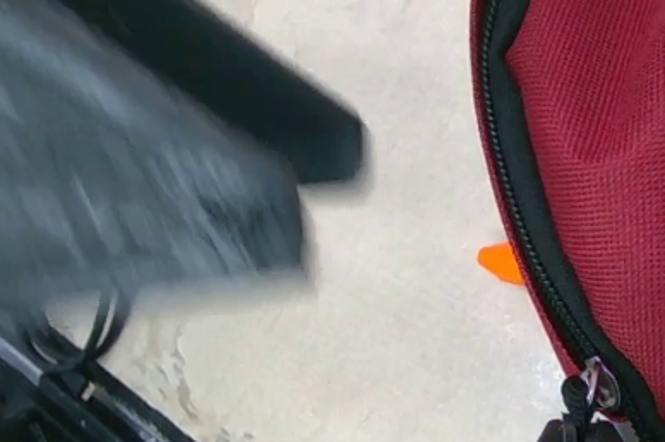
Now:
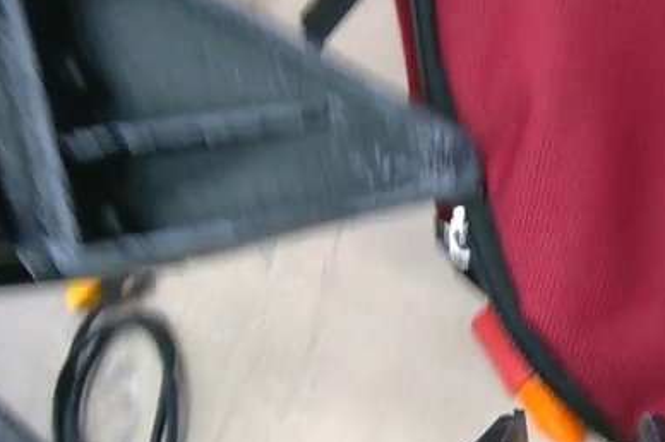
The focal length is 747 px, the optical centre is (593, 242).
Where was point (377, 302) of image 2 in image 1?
hidden
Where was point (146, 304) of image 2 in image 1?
hidden
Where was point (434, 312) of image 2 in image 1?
[382, 165]
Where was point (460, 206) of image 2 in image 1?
moved
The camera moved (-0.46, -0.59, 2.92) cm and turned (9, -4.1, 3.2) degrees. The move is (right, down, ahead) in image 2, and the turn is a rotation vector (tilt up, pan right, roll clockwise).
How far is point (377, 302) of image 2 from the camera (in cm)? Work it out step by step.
Same point in image 1: hidden, so can't triangulate
Estimated depth ≈ 32.6 cm
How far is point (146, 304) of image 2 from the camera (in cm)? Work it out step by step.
Same point in image 1: hidden, so can't triangulate
Estimated depth ≈ 43.0 cm
